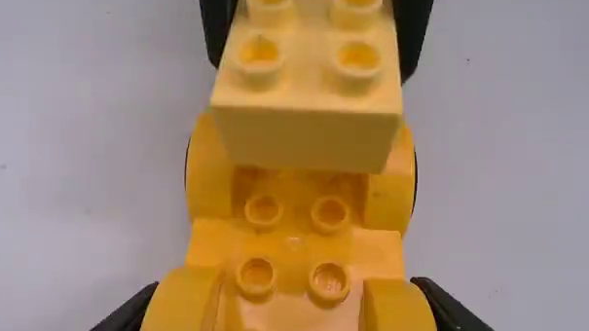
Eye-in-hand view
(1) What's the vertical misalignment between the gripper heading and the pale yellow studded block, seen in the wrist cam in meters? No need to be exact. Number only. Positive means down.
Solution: -0.05
